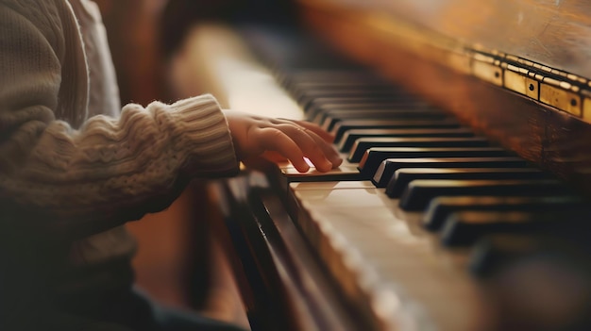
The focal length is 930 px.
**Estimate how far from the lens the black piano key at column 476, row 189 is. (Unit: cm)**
46.7

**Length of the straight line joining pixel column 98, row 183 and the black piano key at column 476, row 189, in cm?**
20.3

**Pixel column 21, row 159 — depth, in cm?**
50.0

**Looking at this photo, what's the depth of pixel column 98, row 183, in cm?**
50.7

